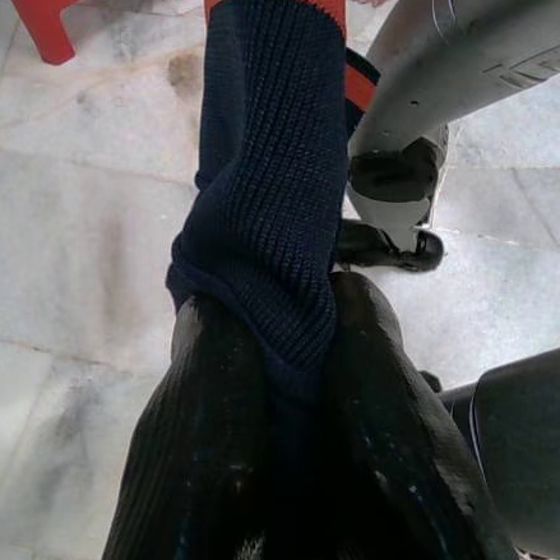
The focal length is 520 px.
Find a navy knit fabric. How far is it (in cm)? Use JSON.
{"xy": [254, 245], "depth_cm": 6.9}
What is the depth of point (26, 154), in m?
0.89
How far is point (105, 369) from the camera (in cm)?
78.7
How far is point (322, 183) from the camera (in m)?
0.07
